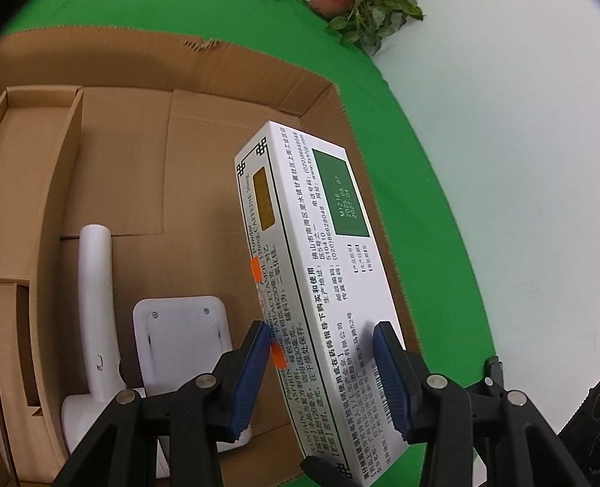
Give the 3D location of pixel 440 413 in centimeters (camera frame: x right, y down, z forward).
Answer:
(3.8, 4.6, 5.9)

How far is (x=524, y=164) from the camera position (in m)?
0.446

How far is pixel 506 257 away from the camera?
49.4 cm

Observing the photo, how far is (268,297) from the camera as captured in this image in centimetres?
12.6

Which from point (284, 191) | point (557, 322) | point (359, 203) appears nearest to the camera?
point (284, 191)

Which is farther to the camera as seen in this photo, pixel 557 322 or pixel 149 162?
pixel 557 322

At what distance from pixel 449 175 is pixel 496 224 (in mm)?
172

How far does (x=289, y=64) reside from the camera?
272 mm

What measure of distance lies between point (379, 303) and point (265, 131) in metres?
0.105

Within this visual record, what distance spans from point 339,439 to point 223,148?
0.889 ft

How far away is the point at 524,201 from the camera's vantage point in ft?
1.488

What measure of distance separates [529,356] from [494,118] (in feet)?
1.828

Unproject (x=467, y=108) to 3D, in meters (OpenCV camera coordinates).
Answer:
(0.405, -0.345, 0.543)

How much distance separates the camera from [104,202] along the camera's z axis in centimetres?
18.7

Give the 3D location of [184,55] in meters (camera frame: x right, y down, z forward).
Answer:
(-0.122, -0.194, 0.223)

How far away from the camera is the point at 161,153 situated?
233mm

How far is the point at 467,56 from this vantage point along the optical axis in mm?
513

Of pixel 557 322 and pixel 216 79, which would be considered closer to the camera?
pixel 216 79

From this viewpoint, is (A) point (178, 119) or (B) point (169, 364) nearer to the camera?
(B) point (169, 364)

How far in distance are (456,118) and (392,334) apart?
0.685 meters

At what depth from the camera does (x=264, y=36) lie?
440 millimetres

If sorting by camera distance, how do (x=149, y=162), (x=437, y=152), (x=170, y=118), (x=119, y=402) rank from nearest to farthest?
(x=119, y=402) < (x=149, y=162) < (x=170, y=118) < (x=437, y=152)

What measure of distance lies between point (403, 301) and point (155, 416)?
0.712ft
